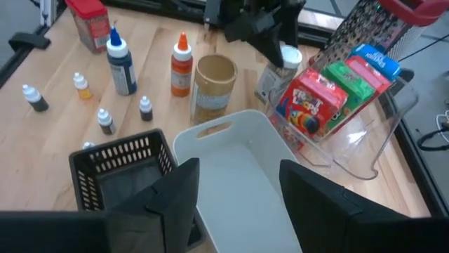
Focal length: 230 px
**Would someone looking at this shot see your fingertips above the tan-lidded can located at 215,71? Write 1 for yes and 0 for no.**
0

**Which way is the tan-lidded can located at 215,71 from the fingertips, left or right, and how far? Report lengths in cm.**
2.2 centimeters left

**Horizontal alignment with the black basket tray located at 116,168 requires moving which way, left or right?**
left

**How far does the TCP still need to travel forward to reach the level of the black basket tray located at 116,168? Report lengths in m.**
approx. 0.179 meters

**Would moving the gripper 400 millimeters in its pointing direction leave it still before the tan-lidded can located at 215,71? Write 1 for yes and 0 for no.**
0

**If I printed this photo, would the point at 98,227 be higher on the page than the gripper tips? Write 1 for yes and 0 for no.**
0

